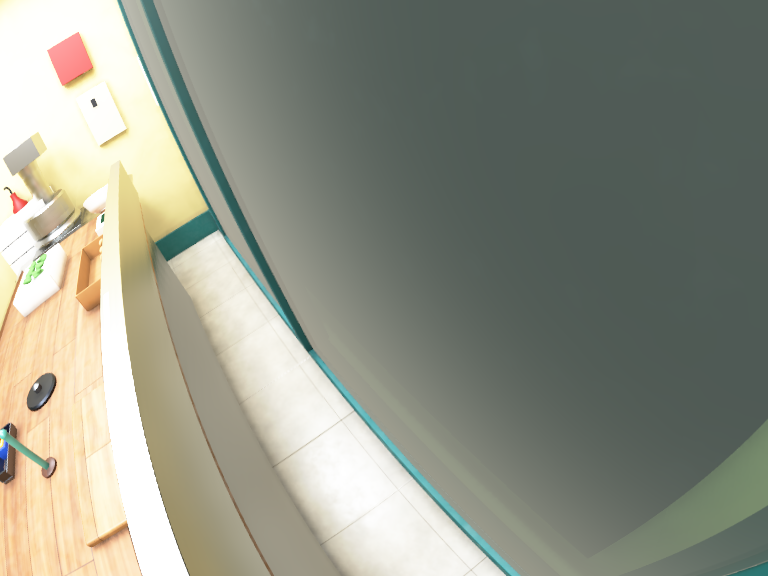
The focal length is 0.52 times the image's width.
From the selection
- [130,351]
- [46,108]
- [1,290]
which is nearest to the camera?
[130,351]

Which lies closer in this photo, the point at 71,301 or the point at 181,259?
the point at 71,301

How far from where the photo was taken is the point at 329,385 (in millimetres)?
1946

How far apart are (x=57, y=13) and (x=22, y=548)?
3.333 meters

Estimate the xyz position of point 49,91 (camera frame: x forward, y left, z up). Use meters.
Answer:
(2.010, 2.559, 1.503)

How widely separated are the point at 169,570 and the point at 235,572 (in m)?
0.131

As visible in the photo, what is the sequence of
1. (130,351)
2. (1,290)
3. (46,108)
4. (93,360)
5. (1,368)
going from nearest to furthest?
(130,351) < (93,360) < (1,368) < (46,108) < (1,290)

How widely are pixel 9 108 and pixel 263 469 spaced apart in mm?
3197

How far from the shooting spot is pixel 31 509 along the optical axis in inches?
25.91

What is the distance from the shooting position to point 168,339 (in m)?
1.006

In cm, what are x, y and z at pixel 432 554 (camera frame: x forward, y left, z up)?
(125.1, -18.2, -99.8)

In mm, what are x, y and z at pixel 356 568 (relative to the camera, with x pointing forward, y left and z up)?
(1260, 105, -1075)

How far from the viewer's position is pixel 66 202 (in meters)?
2.187

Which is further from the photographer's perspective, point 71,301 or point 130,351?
point 71,301

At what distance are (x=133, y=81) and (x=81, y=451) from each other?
9.502 ft

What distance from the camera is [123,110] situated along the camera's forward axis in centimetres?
247.8

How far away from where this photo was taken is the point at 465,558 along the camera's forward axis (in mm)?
1212

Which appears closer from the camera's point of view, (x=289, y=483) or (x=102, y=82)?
(x=289, y=483)

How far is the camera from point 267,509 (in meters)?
1.097

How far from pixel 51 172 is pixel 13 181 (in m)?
0.360

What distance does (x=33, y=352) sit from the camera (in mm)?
1181

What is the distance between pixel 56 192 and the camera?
2.239 m

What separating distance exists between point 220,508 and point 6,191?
3.352 metres
